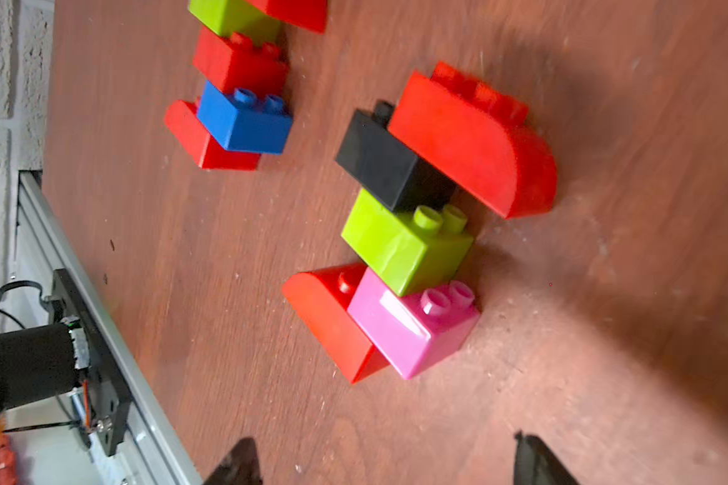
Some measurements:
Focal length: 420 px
**Poking the pink brick at pixel (x=418, y=327) so it drifts toward the blue brick at pixel (x=247, y=124): right or left side, as the camera sees it?**
Right.

**Were the wrist camera rolled upside down about its lens axis, would the lime green brick at pixel (x=414, y=247) show up to the right or left of the blue brick at pixel (x=247, y=124)?**
Left.

**Moving straight at a fixed speed, which of the blue brick at pixel (x=247, y=124) or the lime green brick at pixel (x=414, y=247) would take the camera more seconds to touch?**
The blue brick.

